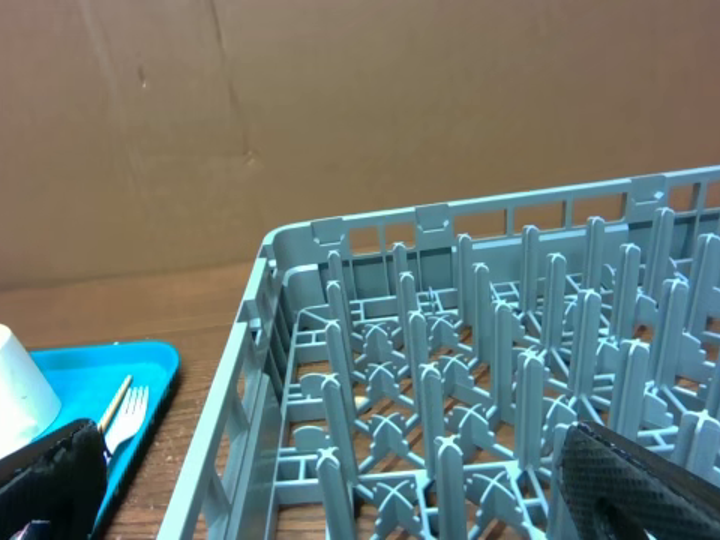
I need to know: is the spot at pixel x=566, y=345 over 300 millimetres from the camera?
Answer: yes
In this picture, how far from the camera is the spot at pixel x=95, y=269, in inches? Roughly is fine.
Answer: Estimated at 25 inches.
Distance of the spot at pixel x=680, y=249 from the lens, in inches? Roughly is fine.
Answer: The spot at pixel x=680, y=249 sits about 18 inches away.
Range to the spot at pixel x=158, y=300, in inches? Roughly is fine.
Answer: Roughly 23 inches from the viewpoint.
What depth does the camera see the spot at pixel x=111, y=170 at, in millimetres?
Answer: 585 millimetres from the camera.
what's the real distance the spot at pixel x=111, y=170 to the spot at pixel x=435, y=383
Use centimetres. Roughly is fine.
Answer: Looks like 51 centimetres.
